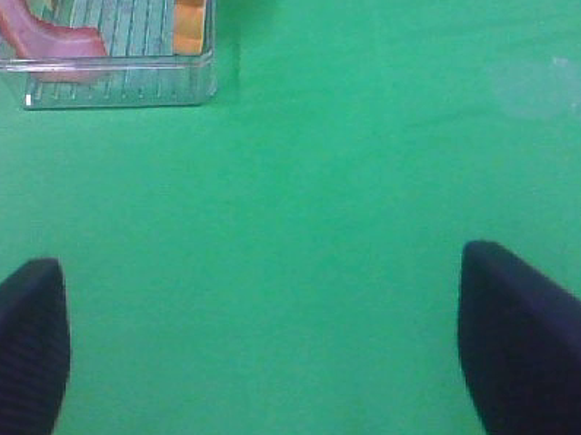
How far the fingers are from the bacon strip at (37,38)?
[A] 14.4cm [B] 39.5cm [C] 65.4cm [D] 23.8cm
[B] 39.5cm
